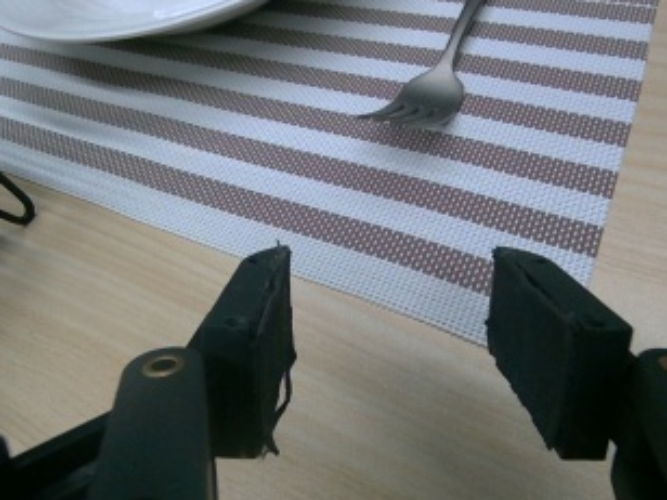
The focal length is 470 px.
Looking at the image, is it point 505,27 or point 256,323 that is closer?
point 256,323

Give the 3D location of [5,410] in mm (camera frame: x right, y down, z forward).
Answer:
(-99, 49, 145)

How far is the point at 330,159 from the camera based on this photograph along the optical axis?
0.17 metres

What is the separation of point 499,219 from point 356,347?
60 mm

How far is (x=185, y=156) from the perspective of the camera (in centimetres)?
18.9

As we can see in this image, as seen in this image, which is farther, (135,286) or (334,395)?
(135,286)

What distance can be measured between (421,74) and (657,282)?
11.3 centimetres

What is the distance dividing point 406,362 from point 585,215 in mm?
73

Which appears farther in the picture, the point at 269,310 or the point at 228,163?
the point at 228,163

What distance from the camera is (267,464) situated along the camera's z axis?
0.12 m

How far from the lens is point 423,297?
0.14 metres

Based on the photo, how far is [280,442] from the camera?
0.410 feet

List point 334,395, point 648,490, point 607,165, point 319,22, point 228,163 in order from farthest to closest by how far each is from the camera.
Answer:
1. point 319,22
2. point 228,163
3. point 607,165
4. point 334,395
5. point 648,490

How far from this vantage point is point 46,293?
166 millimetres

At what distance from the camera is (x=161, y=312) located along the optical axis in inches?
6.02

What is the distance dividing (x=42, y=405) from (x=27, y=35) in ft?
0.47

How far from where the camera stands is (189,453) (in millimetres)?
51

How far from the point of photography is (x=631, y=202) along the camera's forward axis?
0.14m

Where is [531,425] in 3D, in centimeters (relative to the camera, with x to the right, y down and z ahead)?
(4.9, 4.4, 11.5)

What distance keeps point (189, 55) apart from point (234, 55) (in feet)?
0.08

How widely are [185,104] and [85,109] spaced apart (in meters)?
0.05

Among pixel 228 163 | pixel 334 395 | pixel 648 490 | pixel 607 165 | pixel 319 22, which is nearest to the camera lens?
pixel 648 490

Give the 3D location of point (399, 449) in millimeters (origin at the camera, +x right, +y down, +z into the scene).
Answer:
(17, 50, 118)
